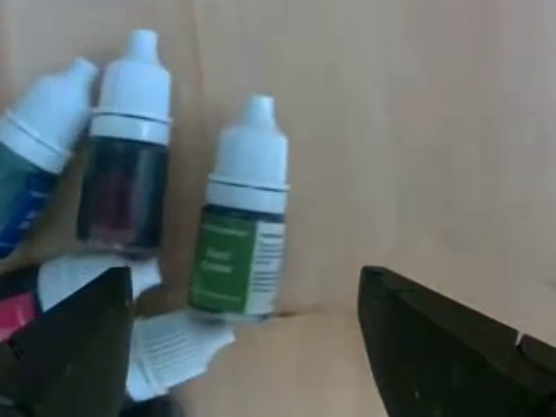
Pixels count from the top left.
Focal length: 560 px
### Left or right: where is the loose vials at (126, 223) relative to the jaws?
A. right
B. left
B.

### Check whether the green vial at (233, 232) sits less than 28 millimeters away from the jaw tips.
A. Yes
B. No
A.

